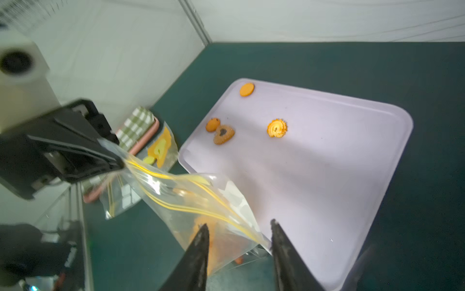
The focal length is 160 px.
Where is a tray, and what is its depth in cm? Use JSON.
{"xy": [312, 179], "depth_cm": 25.0}
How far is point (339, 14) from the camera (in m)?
0.371
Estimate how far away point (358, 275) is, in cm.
17.9
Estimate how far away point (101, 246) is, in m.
0.373
